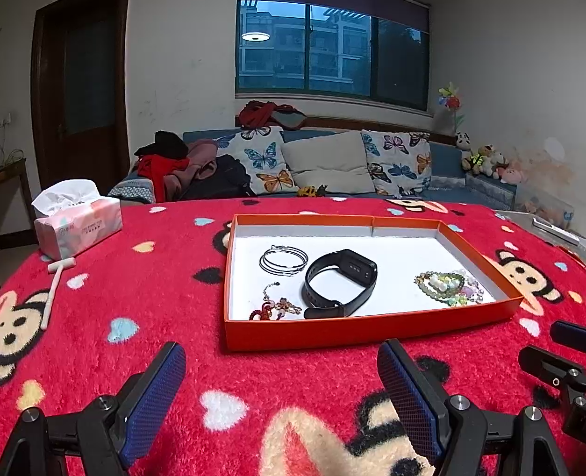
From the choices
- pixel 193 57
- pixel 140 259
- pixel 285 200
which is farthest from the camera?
pixel 193 57

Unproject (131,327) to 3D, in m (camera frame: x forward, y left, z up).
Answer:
(0.209, 0.138, -0.074)

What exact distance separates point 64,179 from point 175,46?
142.1 centimetres

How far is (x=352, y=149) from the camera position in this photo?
73.98 inches

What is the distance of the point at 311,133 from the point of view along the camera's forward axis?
6.224ft

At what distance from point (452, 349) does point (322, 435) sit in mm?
141

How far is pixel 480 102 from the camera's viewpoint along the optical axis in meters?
1.97

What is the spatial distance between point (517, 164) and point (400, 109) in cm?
132.2

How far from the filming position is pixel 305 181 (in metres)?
1.78

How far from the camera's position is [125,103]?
5.323ft

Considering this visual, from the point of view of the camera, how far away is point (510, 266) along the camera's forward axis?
0.34 metres

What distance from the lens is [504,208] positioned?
1.69m

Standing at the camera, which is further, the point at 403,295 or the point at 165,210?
the point at 165,210

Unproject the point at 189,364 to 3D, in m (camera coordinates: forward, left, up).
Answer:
(0.182, 0.074, -0.090)

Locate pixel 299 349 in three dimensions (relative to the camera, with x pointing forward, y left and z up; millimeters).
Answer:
(204, -5, -83)

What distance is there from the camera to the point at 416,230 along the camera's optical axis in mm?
393

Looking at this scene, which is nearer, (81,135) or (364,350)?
(364,350)

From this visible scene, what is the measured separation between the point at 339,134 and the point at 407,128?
1194 mm

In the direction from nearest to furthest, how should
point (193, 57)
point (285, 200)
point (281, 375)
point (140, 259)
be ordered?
point (281, 375) < point (140, 259) < point (285, 200) < point (193, 57)

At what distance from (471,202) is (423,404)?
2.17 m

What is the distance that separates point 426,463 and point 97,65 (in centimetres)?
266.0

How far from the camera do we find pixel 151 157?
131.2 centimetres

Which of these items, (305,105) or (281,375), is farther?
(305,105)
